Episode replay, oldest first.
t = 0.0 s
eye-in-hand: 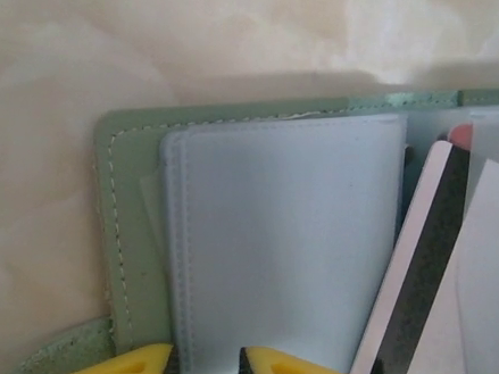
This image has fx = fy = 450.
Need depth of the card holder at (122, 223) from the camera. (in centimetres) 8.6
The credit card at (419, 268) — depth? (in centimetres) 11.2
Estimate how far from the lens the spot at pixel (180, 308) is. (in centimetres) 9.2
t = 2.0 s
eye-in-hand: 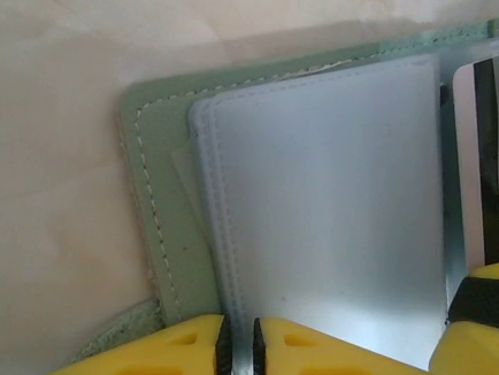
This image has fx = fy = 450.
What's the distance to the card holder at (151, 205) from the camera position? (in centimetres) 8.5
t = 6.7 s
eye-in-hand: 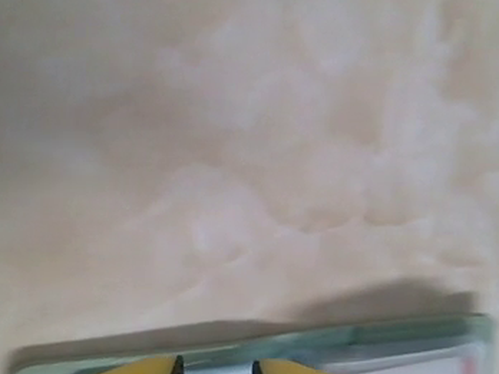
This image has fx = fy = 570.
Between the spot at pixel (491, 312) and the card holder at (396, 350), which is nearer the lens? card holder at (396, 350)
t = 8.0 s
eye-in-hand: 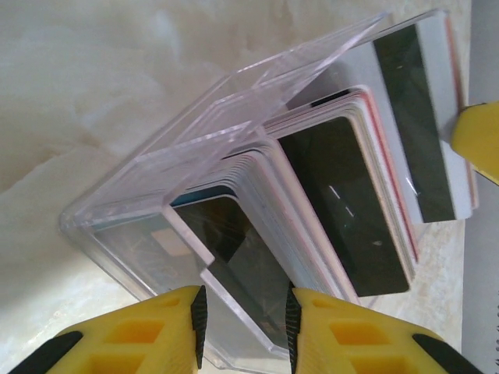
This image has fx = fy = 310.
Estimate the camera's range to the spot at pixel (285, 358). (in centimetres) 11.6
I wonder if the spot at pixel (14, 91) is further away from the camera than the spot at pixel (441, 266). no
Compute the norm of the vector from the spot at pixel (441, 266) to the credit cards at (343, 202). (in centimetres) 35.9
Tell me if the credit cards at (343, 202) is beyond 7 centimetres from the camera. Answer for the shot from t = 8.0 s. yes
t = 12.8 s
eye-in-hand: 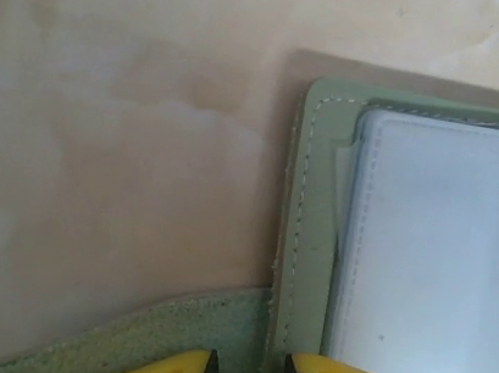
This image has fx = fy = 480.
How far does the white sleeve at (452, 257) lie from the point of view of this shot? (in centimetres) 10.2
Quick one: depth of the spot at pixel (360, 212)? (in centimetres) 9.4
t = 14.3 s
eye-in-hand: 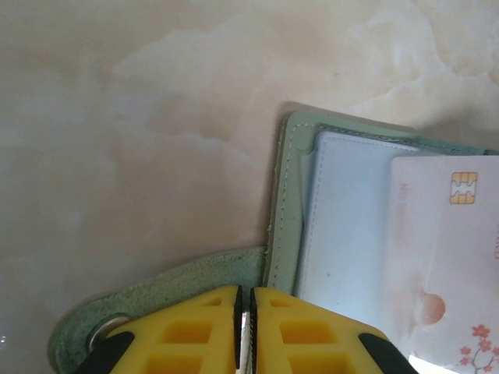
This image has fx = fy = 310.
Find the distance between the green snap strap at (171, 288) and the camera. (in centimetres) 8.6
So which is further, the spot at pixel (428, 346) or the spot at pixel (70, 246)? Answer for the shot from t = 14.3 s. spot at pixel (428, 346)
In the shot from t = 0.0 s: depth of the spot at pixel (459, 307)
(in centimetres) 12.2
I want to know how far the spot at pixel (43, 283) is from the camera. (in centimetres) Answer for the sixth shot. 7.3
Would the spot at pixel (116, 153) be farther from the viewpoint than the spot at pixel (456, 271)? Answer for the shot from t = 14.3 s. no
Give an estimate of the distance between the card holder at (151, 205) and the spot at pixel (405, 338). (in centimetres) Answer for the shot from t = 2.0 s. 7.4
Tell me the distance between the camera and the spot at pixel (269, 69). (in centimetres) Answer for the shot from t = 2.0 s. 9.3
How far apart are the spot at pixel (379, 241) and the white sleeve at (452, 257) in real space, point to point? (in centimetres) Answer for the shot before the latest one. 1.9
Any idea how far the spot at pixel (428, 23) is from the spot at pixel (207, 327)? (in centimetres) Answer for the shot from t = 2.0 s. 9.0
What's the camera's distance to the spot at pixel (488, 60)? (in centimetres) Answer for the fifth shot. 10.9
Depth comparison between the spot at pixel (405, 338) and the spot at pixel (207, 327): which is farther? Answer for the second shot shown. spot at pixel (405, 338)
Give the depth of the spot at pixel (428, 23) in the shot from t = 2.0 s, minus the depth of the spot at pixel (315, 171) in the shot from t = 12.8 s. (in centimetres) 2.0
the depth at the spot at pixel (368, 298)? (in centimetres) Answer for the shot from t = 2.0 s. 10.8
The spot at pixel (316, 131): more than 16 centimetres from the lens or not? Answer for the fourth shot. no
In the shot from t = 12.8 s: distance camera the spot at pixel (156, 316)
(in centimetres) 8.9
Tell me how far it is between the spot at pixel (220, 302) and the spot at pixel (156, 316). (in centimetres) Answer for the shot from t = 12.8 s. 1.3
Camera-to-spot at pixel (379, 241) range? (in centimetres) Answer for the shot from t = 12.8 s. 9.6
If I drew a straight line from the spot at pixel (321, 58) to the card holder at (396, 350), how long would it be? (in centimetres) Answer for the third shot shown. 8.8
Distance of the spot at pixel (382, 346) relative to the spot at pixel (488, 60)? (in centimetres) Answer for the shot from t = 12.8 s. 6.8
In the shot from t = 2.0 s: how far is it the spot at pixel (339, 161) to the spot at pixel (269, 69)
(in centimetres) 2.5
